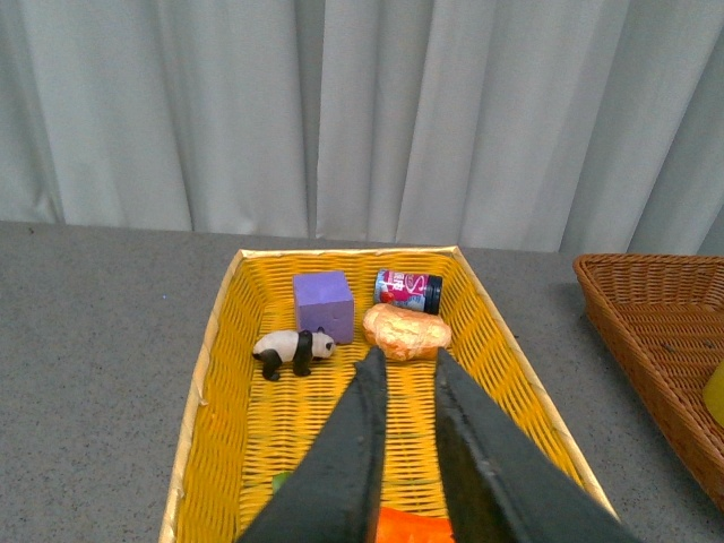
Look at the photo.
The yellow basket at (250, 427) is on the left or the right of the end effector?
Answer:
Left.
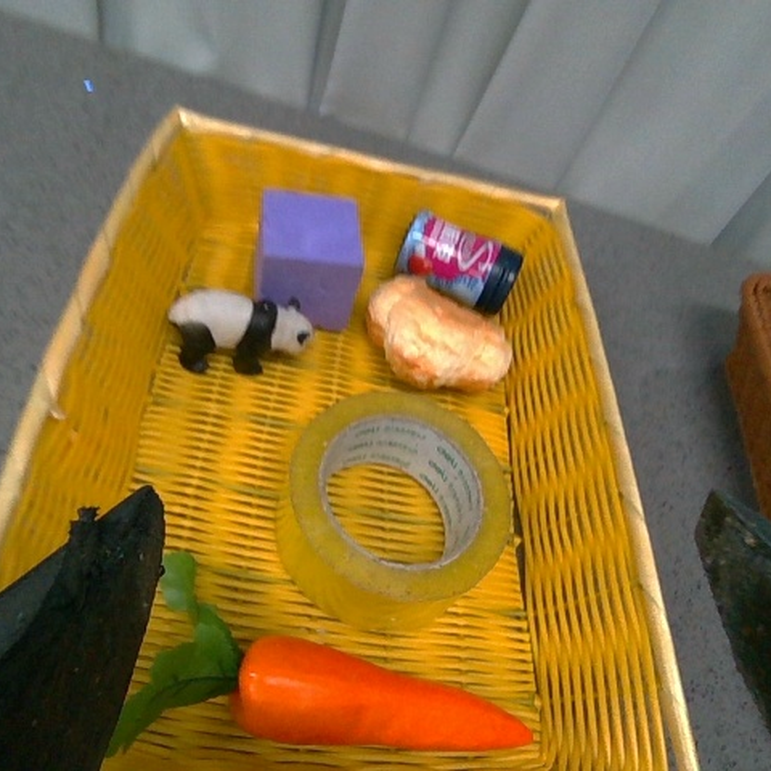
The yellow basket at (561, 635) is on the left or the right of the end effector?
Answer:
Right.
